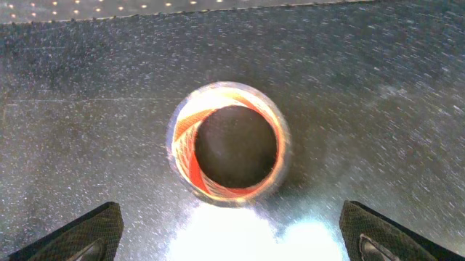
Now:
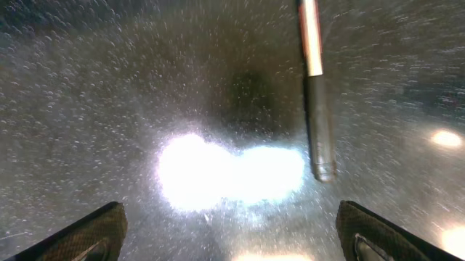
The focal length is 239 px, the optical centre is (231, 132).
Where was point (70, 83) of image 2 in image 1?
[325, 168]
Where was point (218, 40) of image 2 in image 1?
out of view
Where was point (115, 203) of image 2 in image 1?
on the gripper
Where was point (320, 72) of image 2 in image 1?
out of view
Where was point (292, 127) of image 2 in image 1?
out of view
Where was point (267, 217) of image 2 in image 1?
out of view
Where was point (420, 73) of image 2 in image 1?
out of view
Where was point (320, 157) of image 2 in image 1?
out of view
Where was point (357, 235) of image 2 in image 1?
on the gripper
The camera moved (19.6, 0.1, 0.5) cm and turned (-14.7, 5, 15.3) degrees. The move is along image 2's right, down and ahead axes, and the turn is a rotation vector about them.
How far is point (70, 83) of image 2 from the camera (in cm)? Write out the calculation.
Same point in image 1: (325, 168)
Lens distortion: small
Corrected for the turn = (325, 168) rotated by (14.7, -5, -15.3) degrees = (300, 84)
Parallax in x = 300 − 70 = 230 px
Pixels from centre = 300 − 231 = 69 px
Depth = (focal length × move right − pixels from centre × move ahead) ÷ parallax = (239 × 19.6 − 69 × 0.5) ÷ 230 = (4684.4 − 34.5) ÷ 230 = 4649.9 ÷ 230 = 20.2 cm
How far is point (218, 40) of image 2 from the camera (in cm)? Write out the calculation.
Same point in image 1: out of view, so can't triangulate
Estimated depth ≈ 18.6 cm
